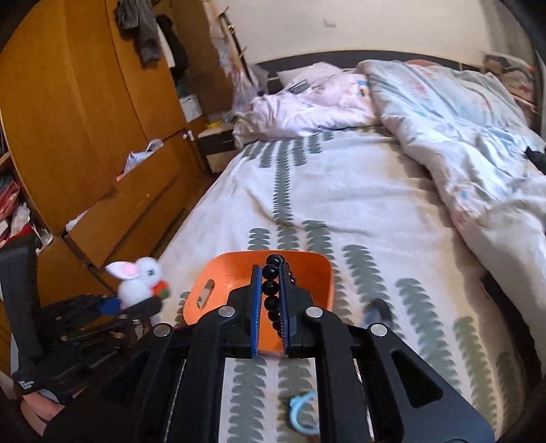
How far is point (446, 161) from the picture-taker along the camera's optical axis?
14.01 inches

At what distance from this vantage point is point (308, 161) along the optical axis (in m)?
0.69

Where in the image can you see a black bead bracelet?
(271, 286)

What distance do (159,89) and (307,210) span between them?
1.42 metres

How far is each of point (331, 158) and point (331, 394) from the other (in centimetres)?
70.1

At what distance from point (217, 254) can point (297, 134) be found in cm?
65.2

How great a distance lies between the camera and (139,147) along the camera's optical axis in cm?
110.2

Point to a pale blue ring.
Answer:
(302, 412)

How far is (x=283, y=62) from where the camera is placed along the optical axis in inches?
50.94

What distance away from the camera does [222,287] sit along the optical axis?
353 mm

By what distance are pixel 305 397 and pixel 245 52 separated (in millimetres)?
1967

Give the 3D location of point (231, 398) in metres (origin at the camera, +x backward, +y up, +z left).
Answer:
(-0.206, -0.243, 0.051)

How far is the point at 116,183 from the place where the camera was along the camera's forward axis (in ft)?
2.51

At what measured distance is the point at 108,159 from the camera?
88.8cm

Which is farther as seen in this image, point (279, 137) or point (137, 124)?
point (137, 124)

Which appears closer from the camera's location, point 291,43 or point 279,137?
point 279,137

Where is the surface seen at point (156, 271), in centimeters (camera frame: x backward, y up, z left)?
(-18.0, -5.1, 10.9)

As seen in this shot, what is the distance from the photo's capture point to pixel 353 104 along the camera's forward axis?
0.85 meters

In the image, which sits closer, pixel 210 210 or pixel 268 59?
pixel 210 210
